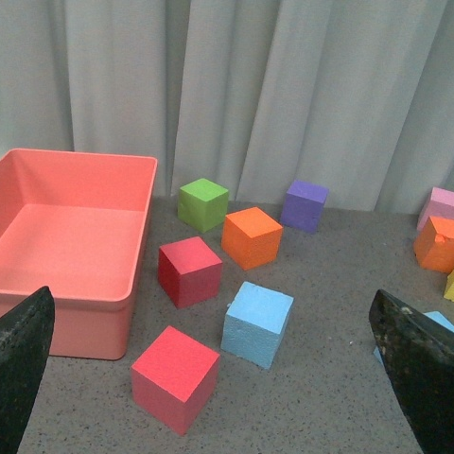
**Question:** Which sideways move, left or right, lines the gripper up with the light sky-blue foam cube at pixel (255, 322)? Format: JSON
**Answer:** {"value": "right"}

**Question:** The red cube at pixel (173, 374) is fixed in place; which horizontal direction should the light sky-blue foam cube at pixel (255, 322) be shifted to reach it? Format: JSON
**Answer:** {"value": "left"}

